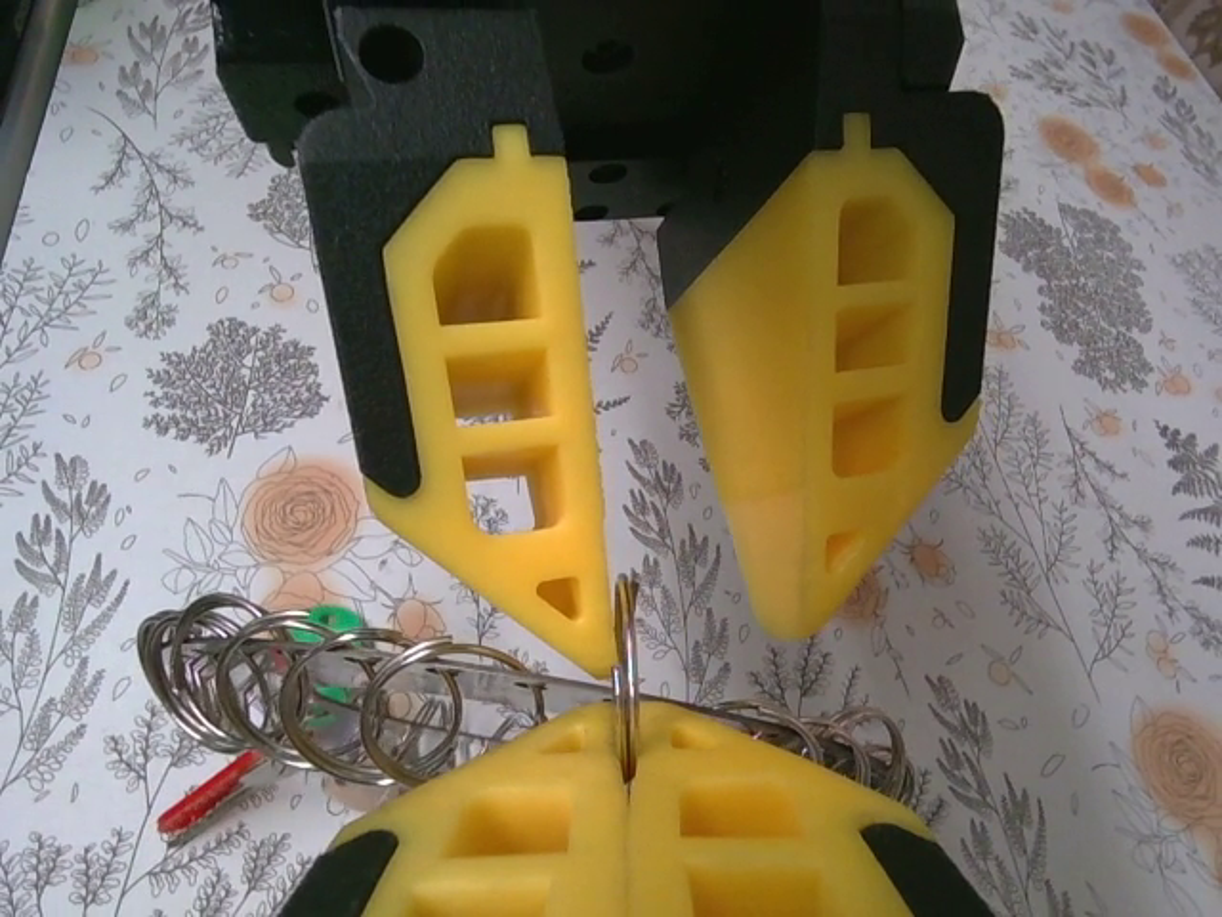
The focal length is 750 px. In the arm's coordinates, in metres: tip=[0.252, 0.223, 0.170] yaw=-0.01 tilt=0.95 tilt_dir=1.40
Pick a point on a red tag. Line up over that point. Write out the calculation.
Red tag: at (201, 799)
Going straight down, the gripper lands at: (512, 812)
Gap right in the picture: about -0.088 m
Gap up in the picture: about 0.003 m
Picture right, in the arm's axes = (cos(yaw), sin(yaw)) = (cos(-0.01), sin(-0.01)) = (1.000, -0.010)
Picture up, in the arm's axes = (-sin(yaw), cos(yaw)) = (0.010, 1.000)
Move = gap right * picture right + gap up * picture up = -0.088 * (1.000, -0.010) + 0.003 * (0.010, 1.000) = (-0.088, 0.004) m
Goal = tip + move = (0.252, 0.223) + (-0.088, 0.004) = (0.164, 0.227) m
Length of the move = sqrt((-0.088)^2 + 0.004^2) = 0.088 m
Lined up before moving (within 0.02 m)? 0.088 >= 0.02, so no
